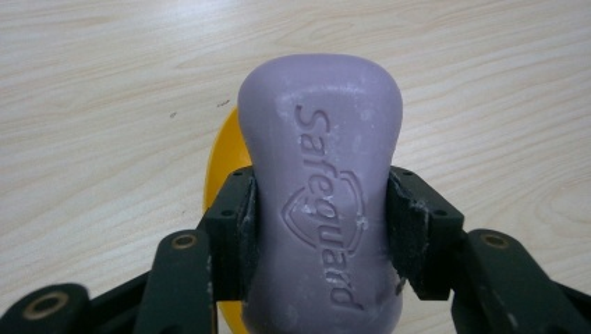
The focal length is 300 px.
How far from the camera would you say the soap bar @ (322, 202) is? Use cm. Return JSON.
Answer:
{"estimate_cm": 8.0}
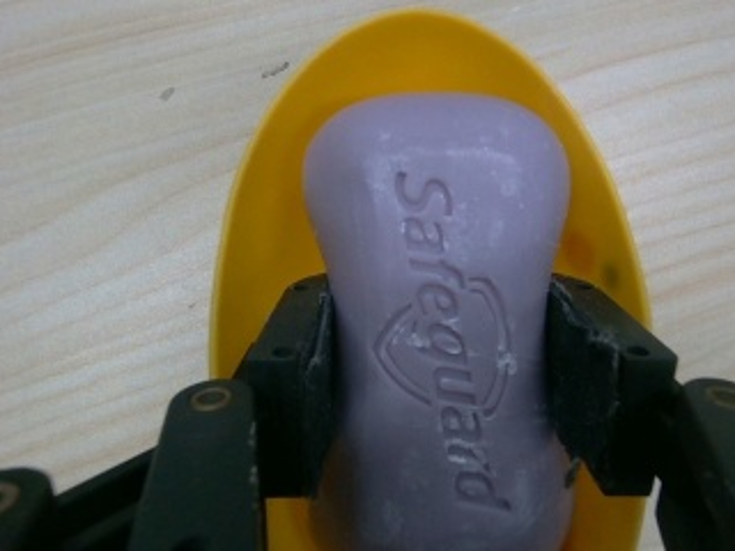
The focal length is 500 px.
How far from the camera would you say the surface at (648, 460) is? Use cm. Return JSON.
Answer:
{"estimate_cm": 6.6}
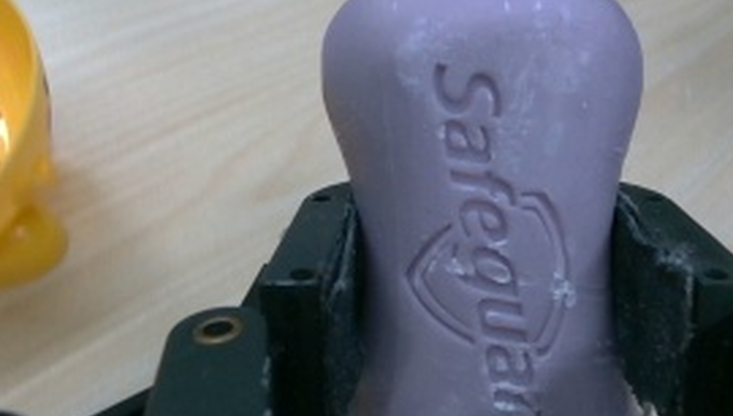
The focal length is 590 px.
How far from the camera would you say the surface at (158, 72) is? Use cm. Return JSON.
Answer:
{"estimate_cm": 27.5}
